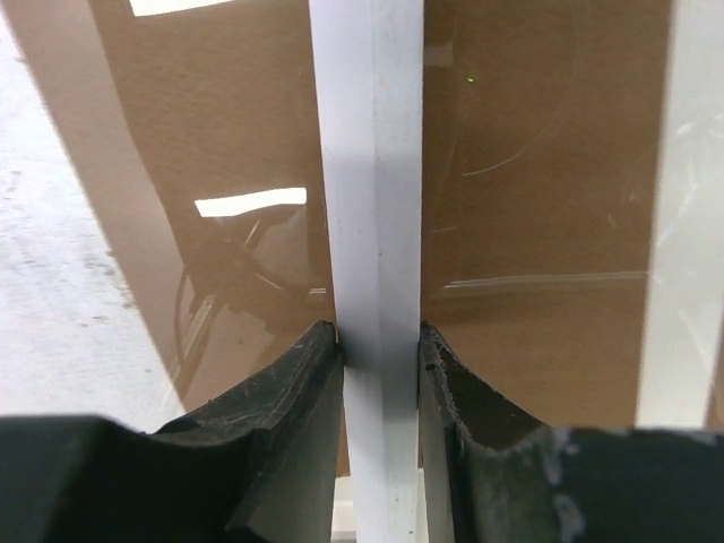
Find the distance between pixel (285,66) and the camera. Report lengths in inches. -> 5.1 in
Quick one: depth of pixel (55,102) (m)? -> 0.139 m
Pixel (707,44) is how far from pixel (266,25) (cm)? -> 11.1 cm
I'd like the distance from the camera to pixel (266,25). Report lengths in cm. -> 12.5 cm
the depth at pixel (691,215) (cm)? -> 13.8 cm
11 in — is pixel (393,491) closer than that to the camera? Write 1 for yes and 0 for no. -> 1
